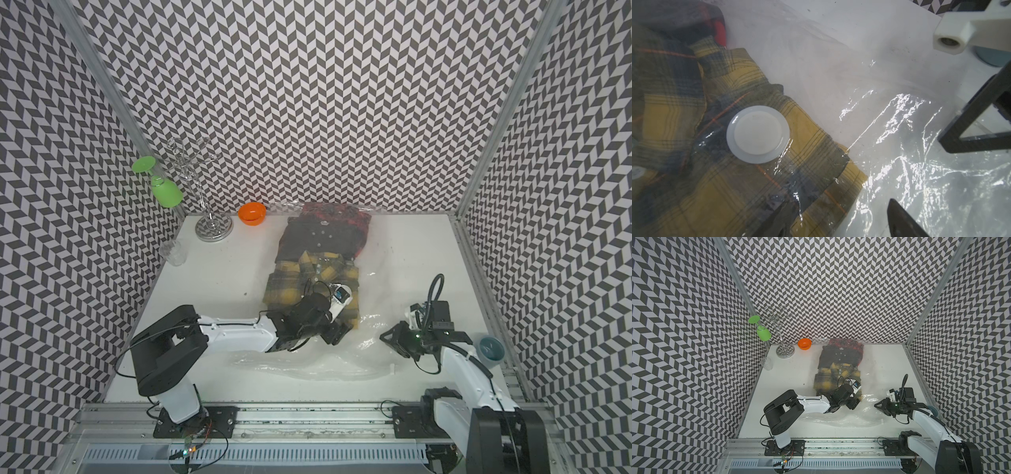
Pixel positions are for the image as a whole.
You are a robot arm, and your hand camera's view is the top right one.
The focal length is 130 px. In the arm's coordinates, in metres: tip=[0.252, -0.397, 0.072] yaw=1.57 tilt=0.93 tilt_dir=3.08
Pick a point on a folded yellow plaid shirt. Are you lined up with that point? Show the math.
Folded yellow plaid shirt: pixel (683, 127)
Going straight down, the gripper lands at: (824, 196)
Gap right in the image ≈ -0.140 m
Gap up in the image ≈ 0.057 m
Image right, in the arm's axes = (cos(yaw), sin(yaw)) = (cos(1.57), sin(1.57)) = (0.001, 1.000)
Image up, in the arm's axes = (-sin(yaw), cos(yaw)) = (-1.000, 0.001)
Move = gap right * image right + gap up * image up = -0.140 * (0.001, 1.000) + 0.057 * (-1.000, 0.001) = (-0.057, -0.140) m
Target = tip + move = (0.252, -0.397) + (-0.057, -0.140) = (0.195, -0.537) m
Distance to move = sqrt((-0.057)^2 + (-0.140)^2) = 0.151 m
Lined up (within 0.02 m)? 0.151 >= 0.02, so no
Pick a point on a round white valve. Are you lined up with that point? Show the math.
Round white valve: pixel (758, 134)
Going straight down, the gripper lands at: (824, 196)
Gap right in the image ≈ -0.071 m
Gap up in the image ≈ 0.055 m
Image right, in the arm's axes = (cos(yaw), sin(yaw)) = (cos(1.57), sin(1.57)) = (0.001, 1.000)
Image up, in the arm's axes = (-sin(yaw), cos(yaw)) = (-1.000, 0.001)
Move = gap right * image right + gap up * image up = -0.071 * (0.001, 1.000) + 0.055 * (-1.000, 0.001) = (-0.055, -0.071) m
Target = tip + move = (0.252, -0.397) + (-0.055, -0.071) = (0.197, -0.468) m
Distance to move = sqrt((-0.055)^2 + (-0.071)^2) = 0.090 m
Lined up (within 0.02 m)? 0.090 >= 0.02, so no
